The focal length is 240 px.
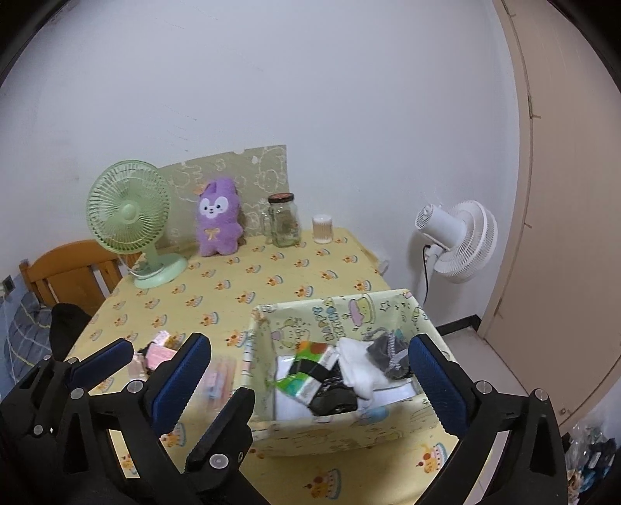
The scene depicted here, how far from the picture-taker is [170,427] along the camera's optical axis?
0.203ft

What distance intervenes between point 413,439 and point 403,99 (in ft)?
2.830

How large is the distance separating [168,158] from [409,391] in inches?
31.84

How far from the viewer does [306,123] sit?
2.004 feet

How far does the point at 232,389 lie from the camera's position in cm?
27.6

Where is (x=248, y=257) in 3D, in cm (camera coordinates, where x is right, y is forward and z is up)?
(-15.8, 62.1, 2.7)

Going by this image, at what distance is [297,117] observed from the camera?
1.964 ft

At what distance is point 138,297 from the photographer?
0.477m

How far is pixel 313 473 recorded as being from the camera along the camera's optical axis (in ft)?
0.578

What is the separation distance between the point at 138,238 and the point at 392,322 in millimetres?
531

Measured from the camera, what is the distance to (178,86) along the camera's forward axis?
1.577ft

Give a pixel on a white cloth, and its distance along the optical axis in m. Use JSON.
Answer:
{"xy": [359, 369], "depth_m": 0.237}

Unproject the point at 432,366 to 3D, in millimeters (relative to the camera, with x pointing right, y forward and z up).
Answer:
(50, 81, -40)

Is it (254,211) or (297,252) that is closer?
(297,252)

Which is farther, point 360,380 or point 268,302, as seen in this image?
point 268,302

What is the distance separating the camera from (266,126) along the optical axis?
599mm

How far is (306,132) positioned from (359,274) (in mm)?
444

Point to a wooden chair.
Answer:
(74, 272)

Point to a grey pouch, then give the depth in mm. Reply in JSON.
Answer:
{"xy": [388, 354], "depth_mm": 232}

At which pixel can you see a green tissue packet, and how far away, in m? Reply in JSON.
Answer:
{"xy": [307, 383], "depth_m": 0.229}

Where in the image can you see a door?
(575, 194)

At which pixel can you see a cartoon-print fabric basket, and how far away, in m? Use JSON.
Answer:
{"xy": [338, 431], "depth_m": 0.156}

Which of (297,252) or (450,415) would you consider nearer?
(450,415)
